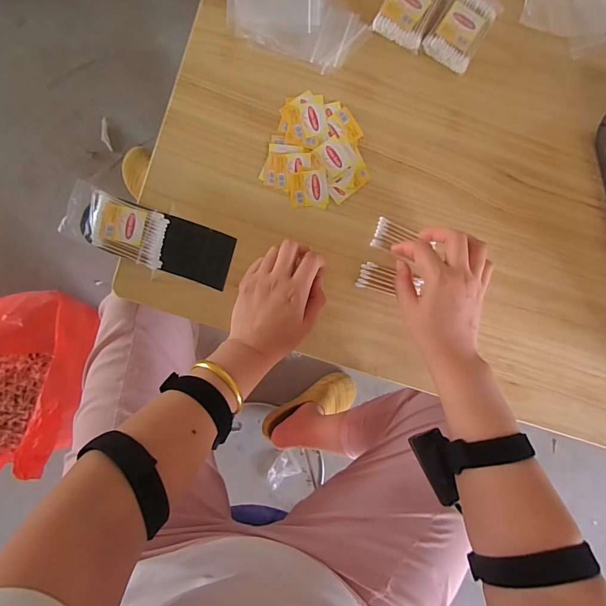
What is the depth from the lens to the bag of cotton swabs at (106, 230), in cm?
42.3
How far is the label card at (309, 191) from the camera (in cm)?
43.7
